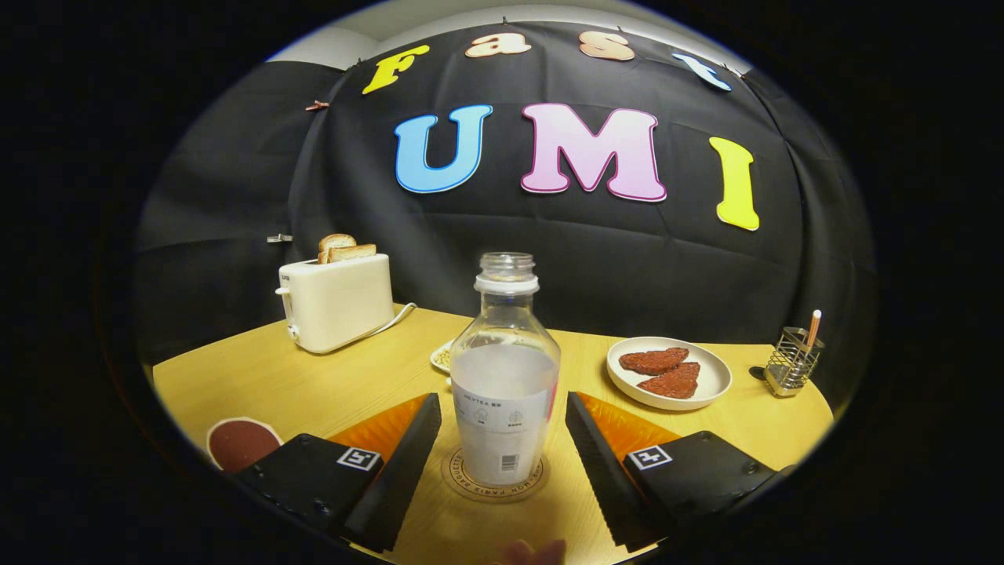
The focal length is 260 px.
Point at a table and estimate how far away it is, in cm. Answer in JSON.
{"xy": [314, 384], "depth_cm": 24.7}
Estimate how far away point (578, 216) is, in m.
0.53
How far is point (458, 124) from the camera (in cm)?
53.8
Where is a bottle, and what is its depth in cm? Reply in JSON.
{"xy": [506, 369], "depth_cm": 10.7}
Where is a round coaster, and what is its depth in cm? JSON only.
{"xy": [463, 480], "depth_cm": 13.2}
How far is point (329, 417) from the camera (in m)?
0.20
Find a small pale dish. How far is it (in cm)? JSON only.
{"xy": [441, 357], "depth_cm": 33.1}
